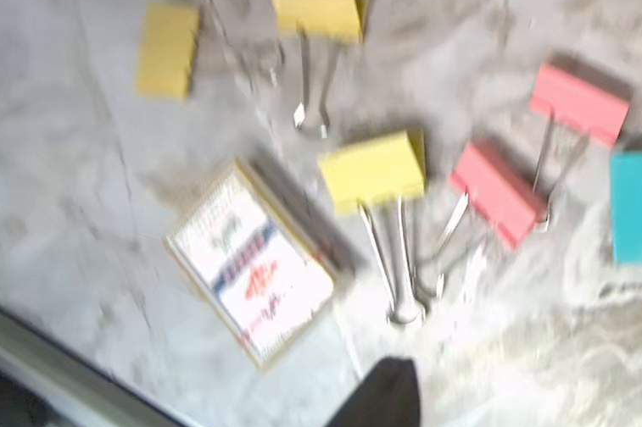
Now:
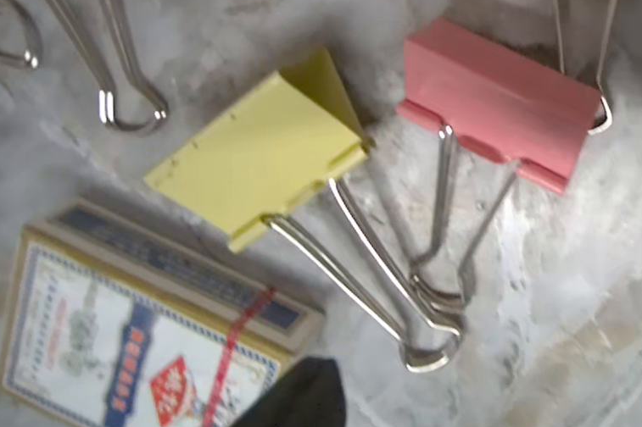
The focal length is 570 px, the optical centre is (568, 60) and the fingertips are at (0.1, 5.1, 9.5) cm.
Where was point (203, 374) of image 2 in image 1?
[282, 276]
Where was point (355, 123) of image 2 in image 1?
[423, 174]
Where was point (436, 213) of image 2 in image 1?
[441, 240]
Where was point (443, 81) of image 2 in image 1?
[478, 171]
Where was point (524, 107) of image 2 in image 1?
[511, 200]
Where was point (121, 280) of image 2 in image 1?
[269, 207]
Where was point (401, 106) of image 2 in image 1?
[450, 175]
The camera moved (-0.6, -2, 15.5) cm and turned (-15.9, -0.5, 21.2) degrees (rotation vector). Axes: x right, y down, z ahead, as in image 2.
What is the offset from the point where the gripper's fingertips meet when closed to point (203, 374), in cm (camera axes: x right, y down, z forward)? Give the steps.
In image 1: (282, 276)
Lens distortion: small
Corrected for the turn = (282, 276) rotated by (15.9, 0.5, -21.2) degrees = (373, 190)
Disparity in y = 190 - 374 = -184 px
Pixels from centre = 190 - 60 = 130 px
Depth = (focal length × move down - pixels from centre × move ahead) / disparity = (570 × (-2) - 130 × 15.5) / (-184) = (-1140 - 2015) / (-184) = -3155 / (-184) = 17.1 cm
Right of the camera ≈ -10.9 cm
Down from the camera ≈ 8.8 cm
From the fingertips = (right, down, depth) - fingertips = (-10.9, 8.8, 17.1) - (0.1, 5.1, 9.5) = (-11.0, 3.7, 7.6) cm
Would the fingertips close on that exact spot? no
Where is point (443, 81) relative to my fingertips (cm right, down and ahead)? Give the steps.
In image 1: (478, 171)
Lens distortion: small, but non-square pixels can throw off triangulation
Depth ≈ 14.9 cm
Right of the camera = (x - centre x) × depth / focal length = (443 - 568) × 14.9 / 570 = -3.3 cm
Down from the camera = (y - centre y) × depth / focal length = (81 - 60) × 14.9 / 570 = 0.5 cm
From the fingertips = (right, down, depth) - fingertips = (-3.3, 0.5, 14.9) - (0.1, 5.1, 9.5) = (-3.4, -4.6, 5.4) cm
Would the fingertips close on that exact spot? no
